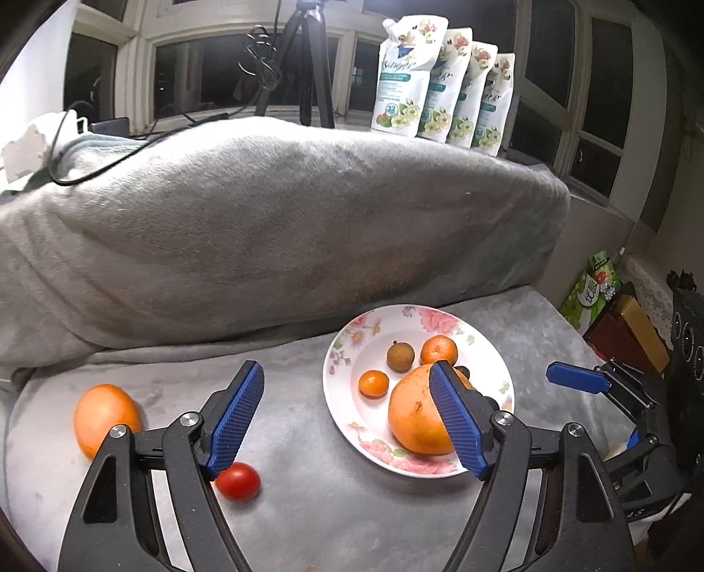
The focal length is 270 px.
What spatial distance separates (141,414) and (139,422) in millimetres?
22

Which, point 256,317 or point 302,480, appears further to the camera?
point 256,317

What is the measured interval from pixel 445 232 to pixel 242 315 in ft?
0.688

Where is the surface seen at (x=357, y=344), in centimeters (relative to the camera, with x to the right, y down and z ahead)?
(1.0, 4.9, 25.1)

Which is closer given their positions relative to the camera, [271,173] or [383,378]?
[271,173]

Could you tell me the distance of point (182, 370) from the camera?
8.71 inches

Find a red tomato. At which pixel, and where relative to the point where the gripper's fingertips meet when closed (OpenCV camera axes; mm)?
(238, 481), offset (-73, 92, 8)

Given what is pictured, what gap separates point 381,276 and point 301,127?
153mm

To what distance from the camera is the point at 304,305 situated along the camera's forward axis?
24.2cm

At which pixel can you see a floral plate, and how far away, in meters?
[343,348], 0.241 meters

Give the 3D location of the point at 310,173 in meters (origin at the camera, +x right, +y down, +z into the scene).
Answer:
(-0.025, -0.082, 0.173)

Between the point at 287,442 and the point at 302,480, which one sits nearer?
the point at 302,480

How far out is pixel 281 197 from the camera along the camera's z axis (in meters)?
0.173

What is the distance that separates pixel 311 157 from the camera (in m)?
0.171

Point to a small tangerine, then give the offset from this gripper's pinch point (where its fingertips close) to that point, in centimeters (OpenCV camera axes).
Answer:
(439, 351), offset (8.6, 2.0, 10.7)

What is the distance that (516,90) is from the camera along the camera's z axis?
2.818 ft

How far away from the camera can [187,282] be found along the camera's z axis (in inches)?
7.23

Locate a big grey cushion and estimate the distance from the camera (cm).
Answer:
(264,220), 17.7 cm

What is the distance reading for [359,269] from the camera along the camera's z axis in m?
0.238

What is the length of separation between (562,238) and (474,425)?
0.508 metres

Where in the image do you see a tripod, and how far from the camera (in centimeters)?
(308,66), 23.0 centimeters

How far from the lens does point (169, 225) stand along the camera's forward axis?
15.1cm
